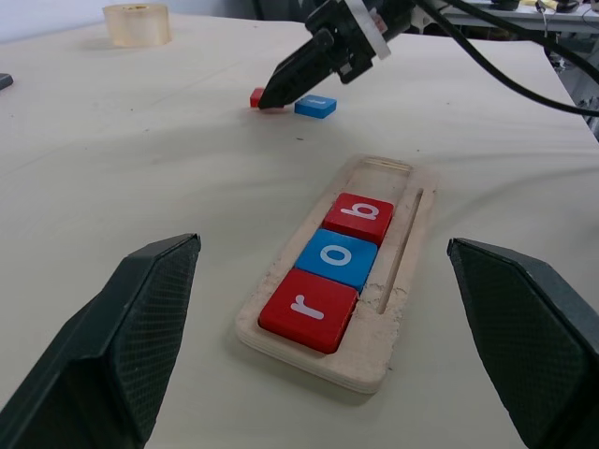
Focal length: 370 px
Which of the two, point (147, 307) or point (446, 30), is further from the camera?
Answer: point (446, 30)
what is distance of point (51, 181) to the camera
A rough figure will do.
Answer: approximately 233 millimeters
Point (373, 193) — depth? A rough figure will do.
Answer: approximately 216 millimeters
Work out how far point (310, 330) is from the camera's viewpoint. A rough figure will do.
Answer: approximately 130 millimeters
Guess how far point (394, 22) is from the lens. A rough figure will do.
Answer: approximately 261 millimeters
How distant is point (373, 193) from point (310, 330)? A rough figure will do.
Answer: approximately 111 millimeters
